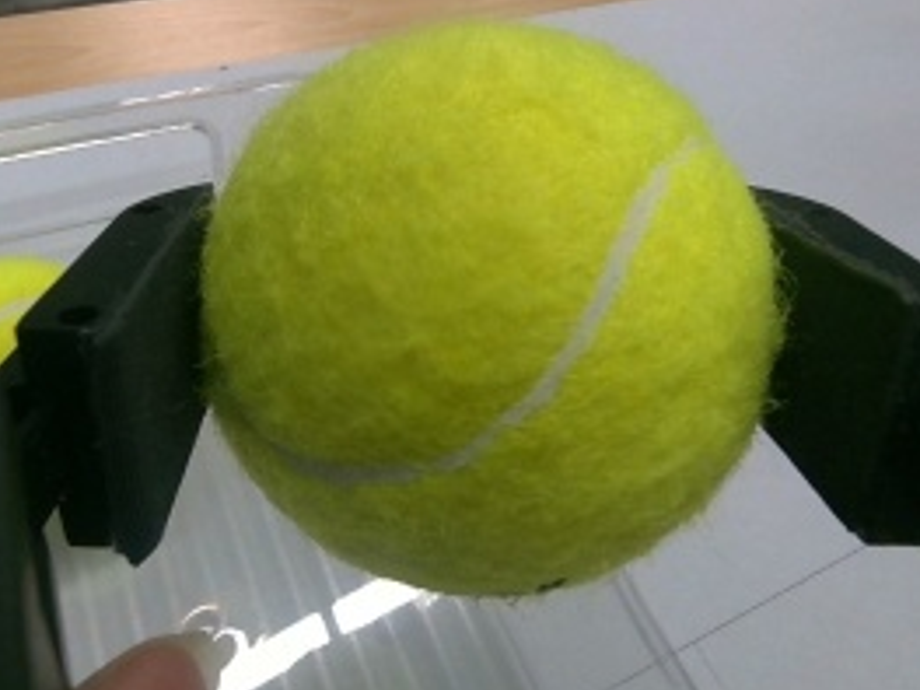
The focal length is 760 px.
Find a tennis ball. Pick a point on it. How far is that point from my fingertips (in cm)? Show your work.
Where the fingertips would meet: at (456, 272), depth ~ 10.8 cm
Tennis ball: at (491, 316), depth ~ 7.5 cm
Ahead = object depth - fingertip depth = 7.5 - 10.8 = -3.3 cm
Right of the fingertips ~ 0.2 cm
Down from the fingertips ~ 0.6 cm
Total distance = sqrt(ahead**2 + right**2 + down**2) = sqrt((-3.3)**2 + 0.2**2 + 0.6**2) = 3.4 cm
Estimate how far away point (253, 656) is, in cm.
19.6
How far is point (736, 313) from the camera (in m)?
0.083
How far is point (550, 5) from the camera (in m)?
0.470
